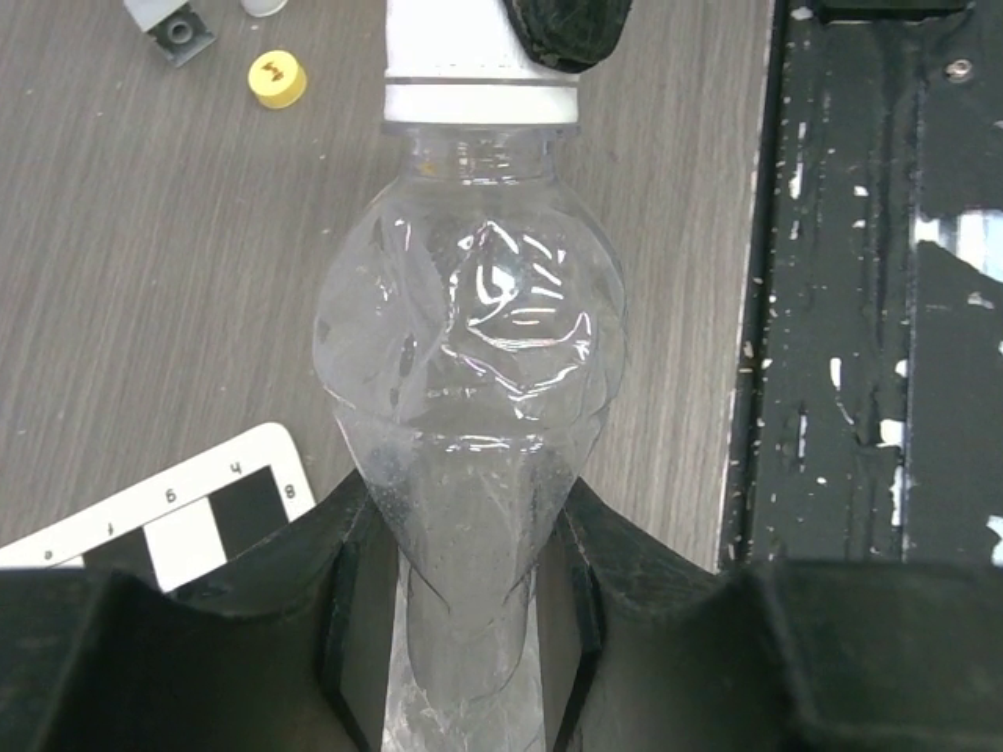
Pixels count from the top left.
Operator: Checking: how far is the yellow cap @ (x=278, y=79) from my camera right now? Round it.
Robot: about 0.38 meters
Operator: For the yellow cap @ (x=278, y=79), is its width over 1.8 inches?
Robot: no
